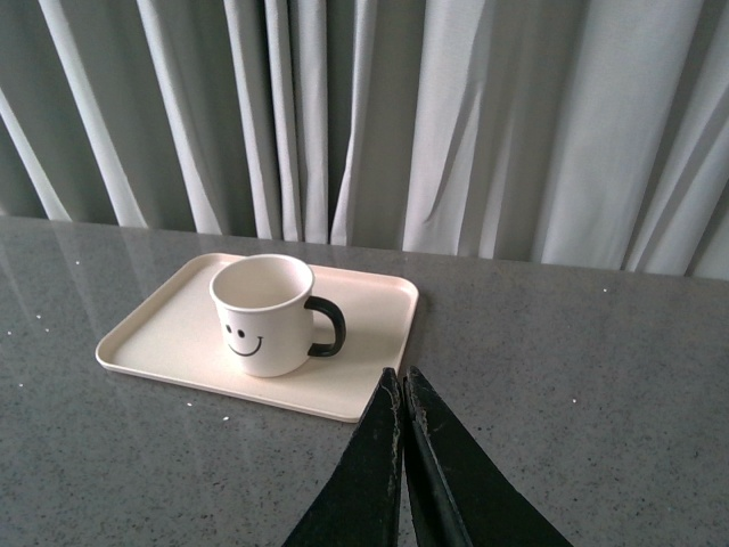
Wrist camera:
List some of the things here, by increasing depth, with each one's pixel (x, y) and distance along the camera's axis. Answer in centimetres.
1. white smiley face mug: [264, 304], 47.3 cm
2. beige tray: [174, 335], 48.8 cm
3. gray curtain: [595, 132], 50.0 cm

